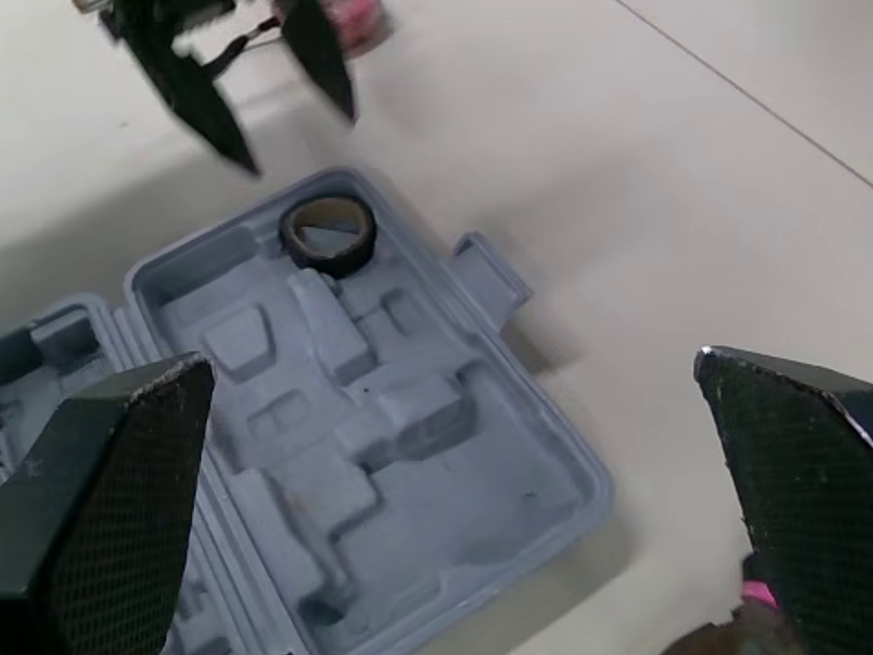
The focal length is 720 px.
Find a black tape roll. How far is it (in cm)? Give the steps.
Position in the image: (326, 213)
Edges: (280, 236), (374, 236)
Apparent size = 374 - 280 = 94 px
Physical size: about 4.3 cm
Distance from the camera = focal length * physical size / apparent size = 720 * 4.3 / 94 = 32.9 cm
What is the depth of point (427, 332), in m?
0.298
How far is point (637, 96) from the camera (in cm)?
37.1
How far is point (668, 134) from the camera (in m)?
0.353
